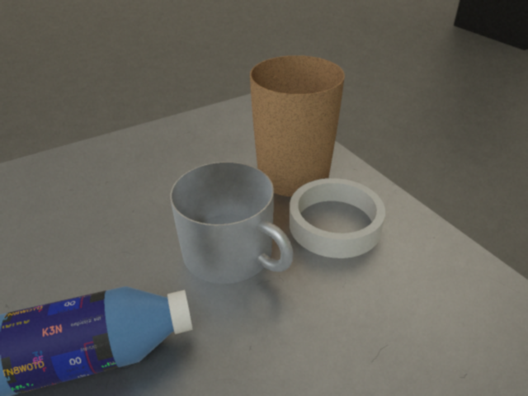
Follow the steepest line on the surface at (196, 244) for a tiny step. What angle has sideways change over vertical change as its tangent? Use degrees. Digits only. 1
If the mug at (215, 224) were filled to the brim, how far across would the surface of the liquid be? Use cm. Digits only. 8.5
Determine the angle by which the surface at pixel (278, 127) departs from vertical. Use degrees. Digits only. 2
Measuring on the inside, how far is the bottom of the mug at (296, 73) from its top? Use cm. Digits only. 11.6
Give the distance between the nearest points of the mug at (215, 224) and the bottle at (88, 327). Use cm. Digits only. 3.8
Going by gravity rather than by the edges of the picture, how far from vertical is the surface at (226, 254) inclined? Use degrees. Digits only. 1
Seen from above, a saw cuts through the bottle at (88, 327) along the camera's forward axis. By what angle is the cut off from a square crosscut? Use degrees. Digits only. 17
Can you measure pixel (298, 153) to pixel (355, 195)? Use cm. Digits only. 7.7
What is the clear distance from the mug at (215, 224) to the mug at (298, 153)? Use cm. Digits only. 4.9
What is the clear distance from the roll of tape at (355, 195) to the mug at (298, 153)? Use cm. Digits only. 0.6
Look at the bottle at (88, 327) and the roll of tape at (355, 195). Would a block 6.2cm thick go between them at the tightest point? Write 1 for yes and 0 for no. 1
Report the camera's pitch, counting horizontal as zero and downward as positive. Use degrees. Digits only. 39
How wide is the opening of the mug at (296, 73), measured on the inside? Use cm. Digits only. 9.0
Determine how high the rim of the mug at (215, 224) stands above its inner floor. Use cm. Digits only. 6.3
